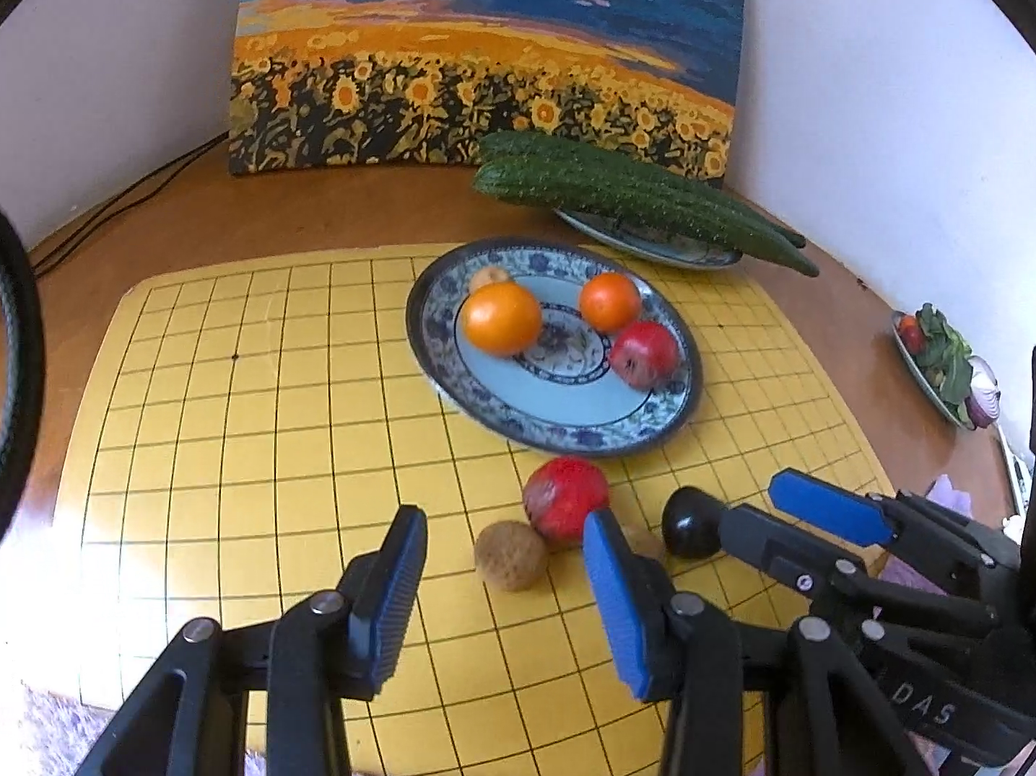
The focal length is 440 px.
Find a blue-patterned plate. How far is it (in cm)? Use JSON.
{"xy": [557, 425], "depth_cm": 18.8}
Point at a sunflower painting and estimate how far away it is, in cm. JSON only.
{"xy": [478, 42], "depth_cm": 28.4}
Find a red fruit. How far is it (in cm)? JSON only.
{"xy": [644, 353], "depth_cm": 19.1}
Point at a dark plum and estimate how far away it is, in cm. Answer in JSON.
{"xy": [691, 523], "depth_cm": 15.0}
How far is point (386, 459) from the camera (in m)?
0.169
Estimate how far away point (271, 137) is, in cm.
28.5
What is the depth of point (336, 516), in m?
0.150
